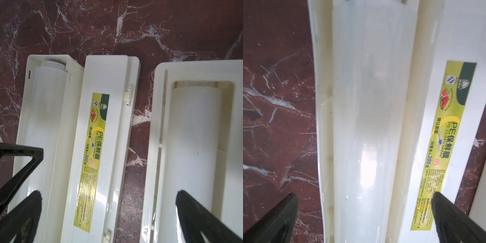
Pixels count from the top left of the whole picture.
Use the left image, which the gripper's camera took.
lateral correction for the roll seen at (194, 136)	right
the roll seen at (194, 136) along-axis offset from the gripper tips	2.3 in
